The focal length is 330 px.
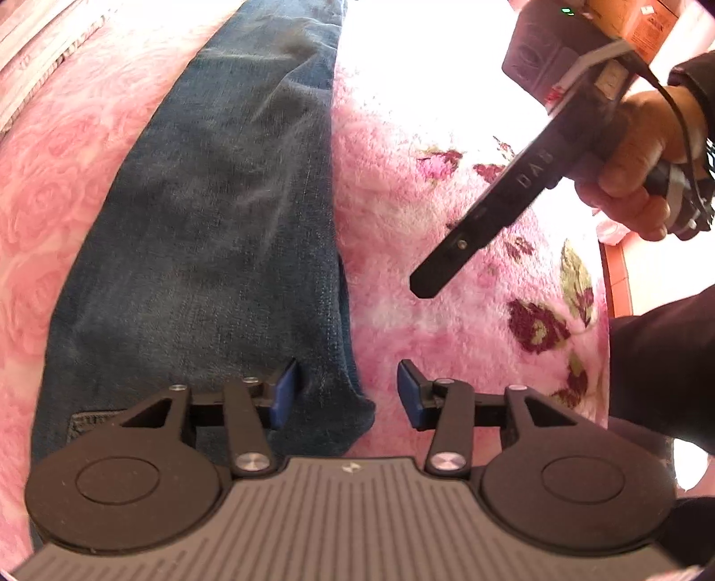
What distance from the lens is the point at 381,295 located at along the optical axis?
0.209 m

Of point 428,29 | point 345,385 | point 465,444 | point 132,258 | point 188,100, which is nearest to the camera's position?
point 465,444

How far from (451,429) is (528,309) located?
0.167 m

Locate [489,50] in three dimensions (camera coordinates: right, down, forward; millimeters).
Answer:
(179, -330, 325)

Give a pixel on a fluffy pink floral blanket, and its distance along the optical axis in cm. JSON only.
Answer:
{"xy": [447, 313], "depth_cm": 20.8}

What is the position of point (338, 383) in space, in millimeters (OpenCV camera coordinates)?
(-10, 44, 164)

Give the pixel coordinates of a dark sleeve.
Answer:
(696, 83)

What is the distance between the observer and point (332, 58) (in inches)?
10.98

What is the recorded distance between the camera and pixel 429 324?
0.672 ft

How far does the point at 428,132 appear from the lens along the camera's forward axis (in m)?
0.257

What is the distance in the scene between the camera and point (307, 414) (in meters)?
0.163

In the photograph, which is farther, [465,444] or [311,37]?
[311,37]

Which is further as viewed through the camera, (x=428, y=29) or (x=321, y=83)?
(x=428, y=29)

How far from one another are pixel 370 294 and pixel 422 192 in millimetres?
91

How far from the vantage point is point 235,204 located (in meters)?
0.220

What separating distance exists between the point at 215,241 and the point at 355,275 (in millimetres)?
100

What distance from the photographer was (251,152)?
0.235 meters

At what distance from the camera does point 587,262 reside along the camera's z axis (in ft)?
0.751

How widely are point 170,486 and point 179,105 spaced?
1.110ft
